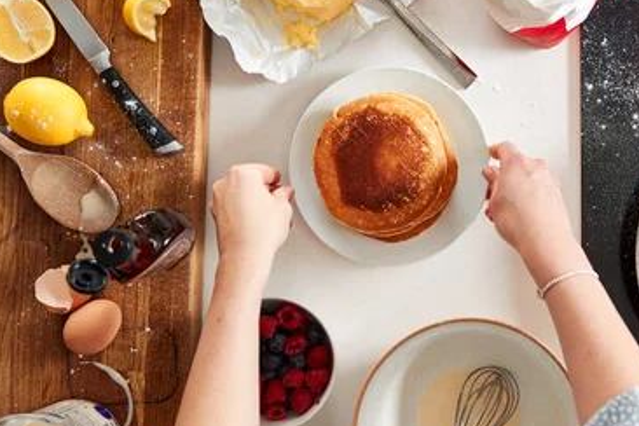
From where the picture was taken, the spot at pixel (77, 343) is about nine hundred ninety-four millimetres away.
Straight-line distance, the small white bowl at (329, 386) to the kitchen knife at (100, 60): three hundred sixty-four millimetres.
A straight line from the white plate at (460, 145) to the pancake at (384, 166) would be seventy-eight millimetres long.
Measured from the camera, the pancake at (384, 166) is one thousand eleven millimetres away.
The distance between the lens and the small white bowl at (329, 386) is nine hundred eighty-nine millimetres.
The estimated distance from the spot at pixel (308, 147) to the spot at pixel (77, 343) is two hundred seventy-one millimetres.
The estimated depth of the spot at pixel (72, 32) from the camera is one thousand seventeen millimetres.
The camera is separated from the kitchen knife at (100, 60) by one thousand sixteen millimetres.
